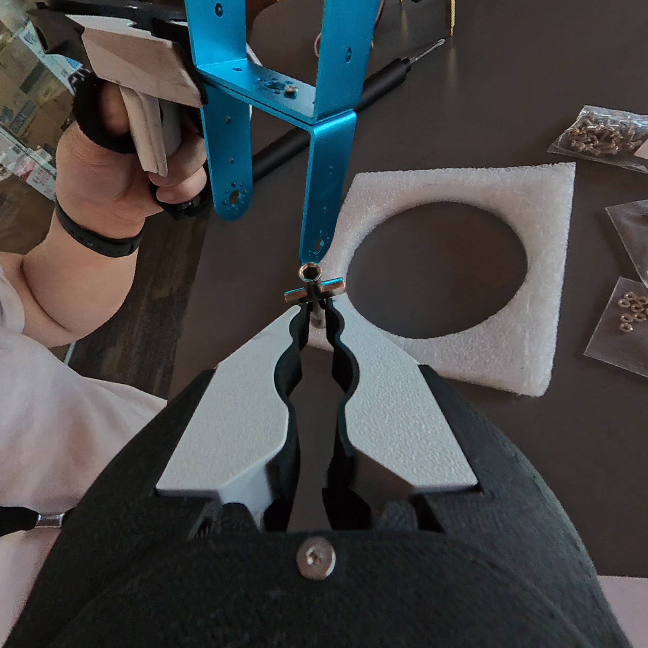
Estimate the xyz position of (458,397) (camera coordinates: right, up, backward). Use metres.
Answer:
(0.036, -0.020, -0.085)

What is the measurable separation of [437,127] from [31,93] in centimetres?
320.2

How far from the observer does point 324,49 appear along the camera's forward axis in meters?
0.090

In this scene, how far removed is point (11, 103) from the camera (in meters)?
2.106

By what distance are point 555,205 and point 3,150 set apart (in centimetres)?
294.6

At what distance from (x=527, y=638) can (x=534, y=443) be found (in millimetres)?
100

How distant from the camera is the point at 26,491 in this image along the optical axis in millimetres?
206

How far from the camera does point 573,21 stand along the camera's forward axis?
0.229m

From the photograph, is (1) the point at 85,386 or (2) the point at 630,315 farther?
(1) the point at 85,386

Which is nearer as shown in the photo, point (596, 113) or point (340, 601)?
point (340, 601)

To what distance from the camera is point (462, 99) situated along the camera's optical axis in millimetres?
231

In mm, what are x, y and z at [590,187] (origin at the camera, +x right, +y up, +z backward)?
(135, 68, -167)

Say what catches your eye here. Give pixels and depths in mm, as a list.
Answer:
- black screwdriver (383, 84): 254 mm
- bracket (330, 157): 114 mm
- small silver cross-shaped socket wrench (313, 288): 134 mm

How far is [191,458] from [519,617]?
0.203ft

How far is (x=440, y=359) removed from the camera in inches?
5.62

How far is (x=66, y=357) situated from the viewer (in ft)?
7.036

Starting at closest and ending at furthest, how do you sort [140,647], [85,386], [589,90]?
[140,647] < [589,90] < [85,386]

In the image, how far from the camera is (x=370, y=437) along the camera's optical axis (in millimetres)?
74
